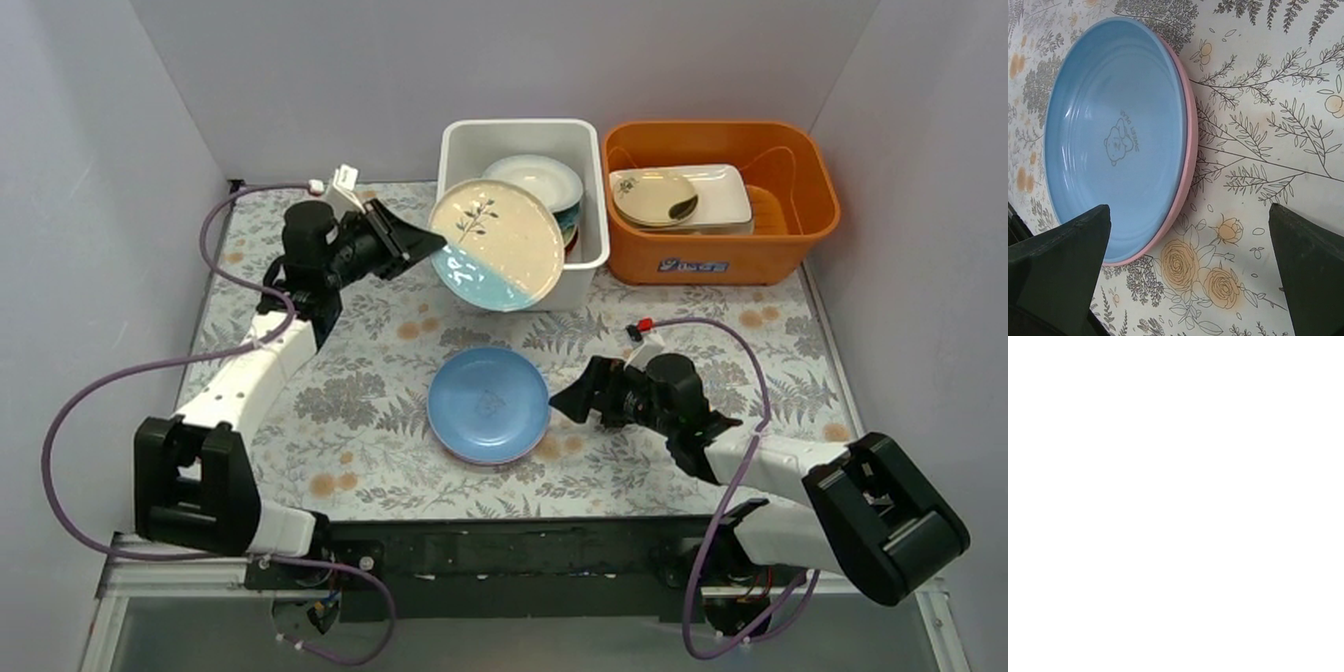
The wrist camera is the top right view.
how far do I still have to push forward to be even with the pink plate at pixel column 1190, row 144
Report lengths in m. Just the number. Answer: 0.047
